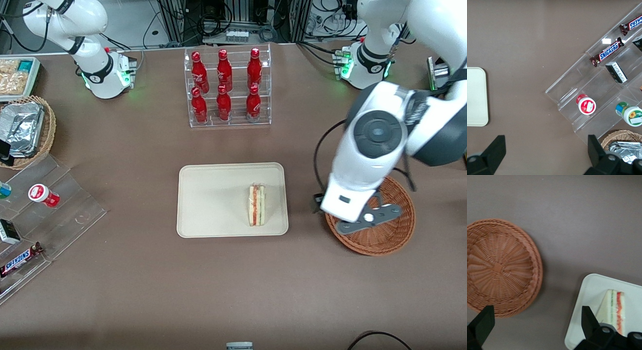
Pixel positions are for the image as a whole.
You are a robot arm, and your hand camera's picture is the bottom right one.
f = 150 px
Question: Guess how far the reddish-brown wicker bowl at (x=493, y=271) is from the lens.
Answer: 0.47 meters.

Question: What's the left-right separation from the fingertips to the reddish-brown wicker bowl at (x=493, y=271)?
Answer: Left 0.16 meters.

